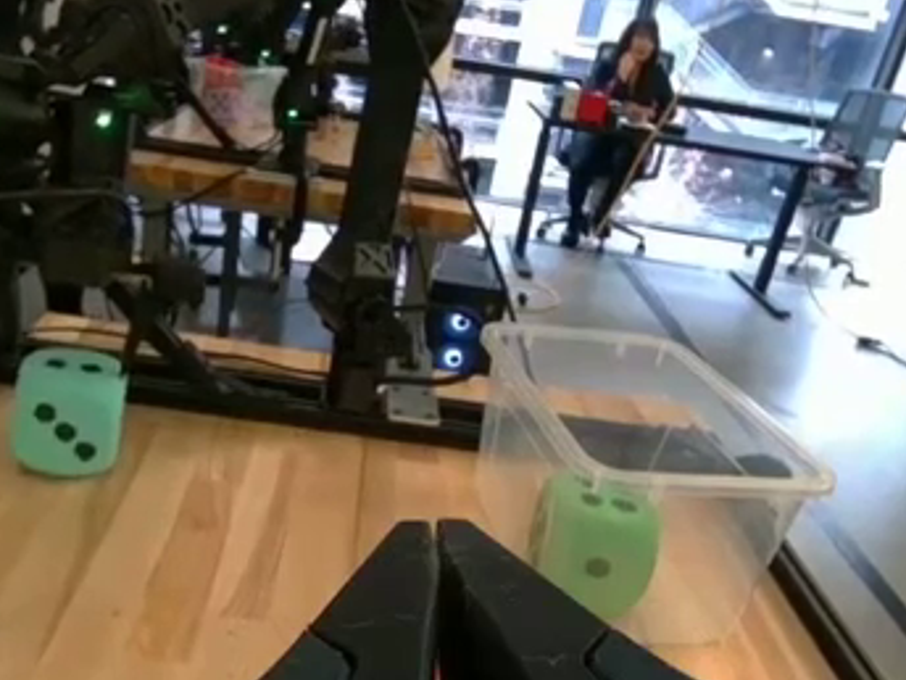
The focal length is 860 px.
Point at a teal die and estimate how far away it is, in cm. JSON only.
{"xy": [72, 383], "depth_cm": 67.6}
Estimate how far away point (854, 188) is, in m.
4.490
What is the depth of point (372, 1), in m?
0.677
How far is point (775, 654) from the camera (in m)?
0.617
